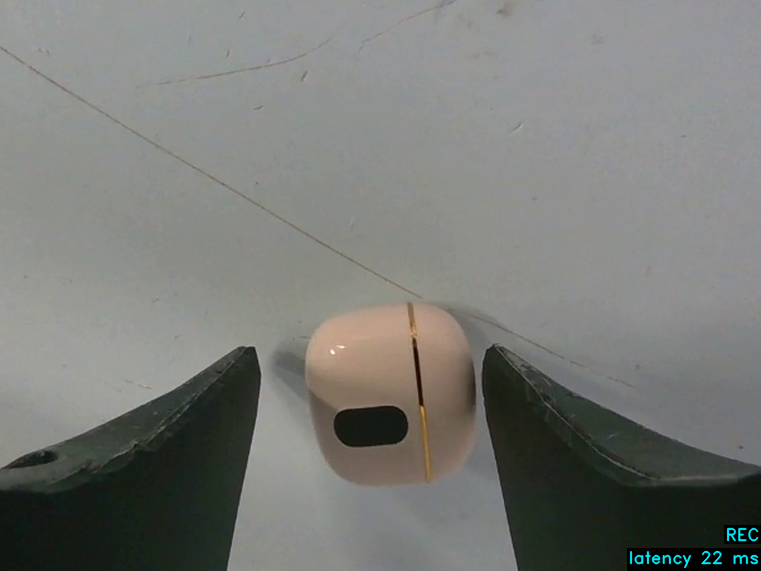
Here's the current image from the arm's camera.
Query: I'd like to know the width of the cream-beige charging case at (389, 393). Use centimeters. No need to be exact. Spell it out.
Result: Four centimetres
